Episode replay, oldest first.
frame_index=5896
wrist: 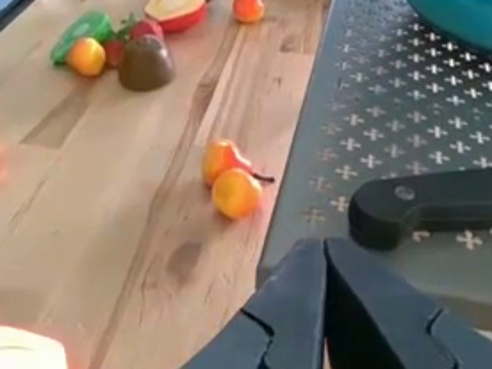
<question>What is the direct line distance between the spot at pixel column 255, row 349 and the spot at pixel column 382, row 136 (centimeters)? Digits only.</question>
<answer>15.4</answer>
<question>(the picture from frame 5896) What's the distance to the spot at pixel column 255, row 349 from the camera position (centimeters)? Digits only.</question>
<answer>6.5</answer>
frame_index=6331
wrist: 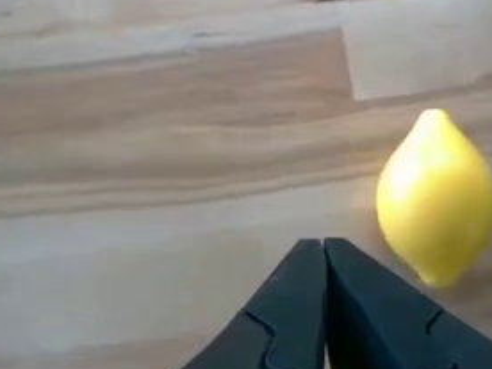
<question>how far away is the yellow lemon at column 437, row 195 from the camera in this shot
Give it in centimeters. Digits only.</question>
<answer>19.7</answer>
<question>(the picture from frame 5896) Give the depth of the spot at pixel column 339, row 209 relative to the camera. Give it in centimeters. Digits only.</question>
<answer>18.0</answer>
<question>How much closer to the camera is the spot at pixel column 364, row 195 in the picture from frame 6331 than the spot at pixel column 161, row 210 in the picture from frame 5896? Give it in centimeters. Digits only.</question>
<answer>14.4</answer>
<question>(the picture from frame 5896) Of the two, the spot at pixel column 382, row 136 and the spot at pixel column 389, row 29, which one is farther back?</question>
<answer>spot at pixel column 389, row 29</answer>
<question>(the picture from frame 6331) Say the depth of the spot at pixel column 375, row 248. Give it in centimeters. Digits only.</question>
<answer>22.9</answer>
